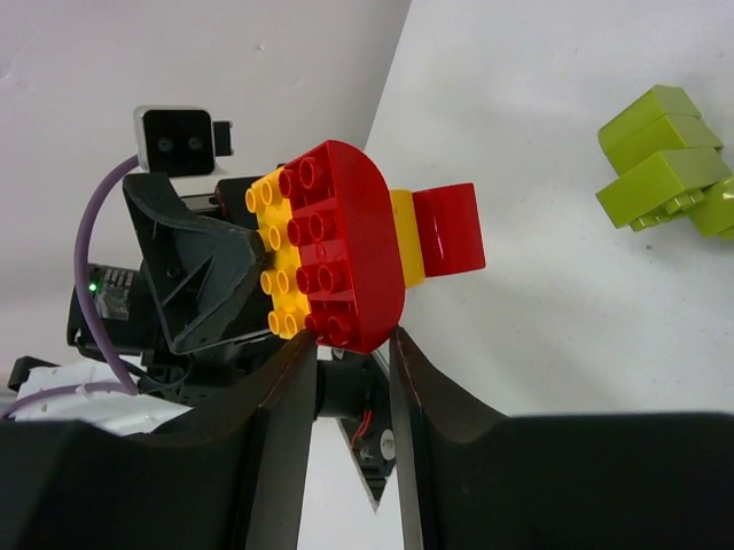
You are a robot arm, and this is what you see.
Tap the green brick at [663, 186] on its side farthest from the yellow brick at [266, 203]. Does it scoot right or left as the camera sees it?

left

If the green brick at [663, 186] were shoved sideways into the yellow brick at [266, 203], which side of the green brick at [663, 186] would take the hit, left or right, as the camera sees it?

left

